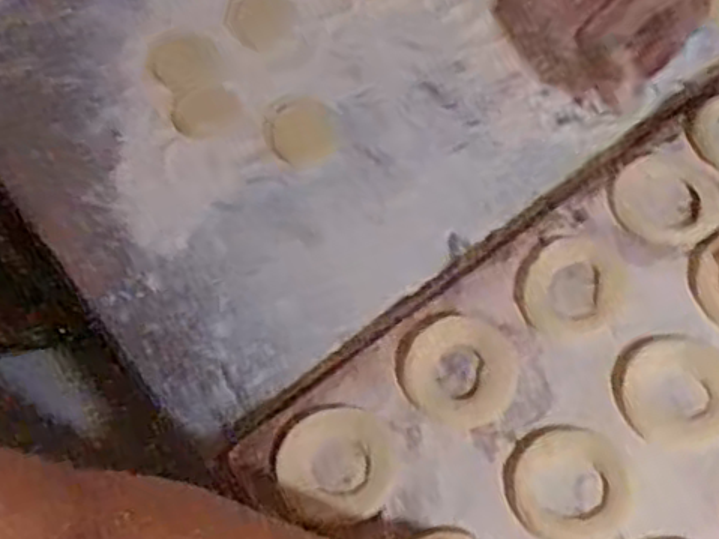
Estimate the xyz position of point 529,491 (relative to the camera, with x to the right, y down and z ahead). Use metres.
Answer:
(0.093, 0.123, 0.518)

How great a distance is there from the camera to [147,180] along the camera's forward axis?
0.621 meters

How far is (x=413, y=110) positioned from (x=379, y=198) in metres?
0.070

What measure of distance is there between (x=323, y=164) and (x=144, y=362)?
0.557 ft

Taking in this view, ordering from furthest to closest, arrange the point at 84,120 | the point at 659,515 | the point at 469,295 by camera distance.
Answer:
the point at 84,120
the point at 469,295
the point at 659,515

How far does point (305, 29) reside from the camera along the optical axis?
2.186 ft

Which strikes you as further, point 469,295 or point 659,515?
point 469,295

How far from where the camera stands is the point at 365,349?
56.4 cm

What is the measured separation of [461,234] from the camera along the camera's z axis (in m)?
0.611

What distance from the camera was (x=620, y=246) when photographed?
573 millimetres

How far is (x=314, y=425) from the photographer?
530 mm

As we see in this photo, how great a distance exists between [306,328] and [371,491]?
11.6cm

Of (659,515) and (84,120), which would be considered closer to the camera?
(659,515)

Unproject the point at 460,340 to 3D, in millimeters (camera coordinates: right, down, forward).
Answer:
(58, 41, 547)

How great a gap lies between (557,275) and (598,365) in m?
0.060

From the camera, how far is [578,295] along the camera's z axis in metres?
0.559

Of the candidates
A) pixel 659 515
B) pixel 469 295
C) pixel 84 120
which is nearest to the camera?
pixel 659 515

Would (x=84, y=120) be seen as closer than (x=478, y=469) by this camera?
No

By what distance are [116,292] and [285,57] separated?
19.7 cm

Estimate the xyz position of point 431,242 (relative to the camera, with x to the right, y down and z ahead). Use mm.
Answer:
(46, -17, 609)

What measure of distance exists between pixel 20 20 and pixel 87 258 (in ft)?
0.680

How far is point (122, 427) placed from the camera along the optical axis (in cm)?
57.1

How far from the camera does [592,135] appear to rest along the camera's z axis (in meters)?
0.637
